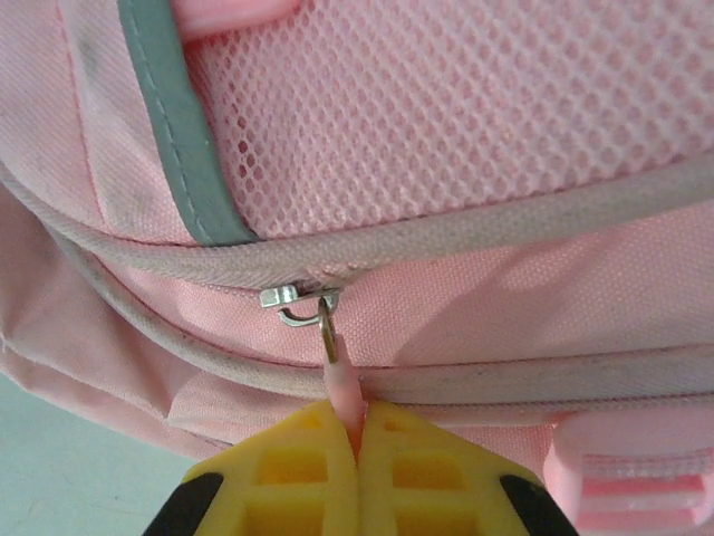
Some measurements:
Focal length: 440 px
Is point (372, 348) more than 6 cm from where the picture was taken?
yes

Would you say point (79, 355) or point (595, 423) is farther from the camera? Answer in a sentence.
Of the pair point (79, 355) and point (595, 423), the one farther out is point (79, 355).

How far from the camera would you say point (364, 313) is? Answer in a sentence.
Along the camera's viewing axis, point (364, 313) is 9 cm out.

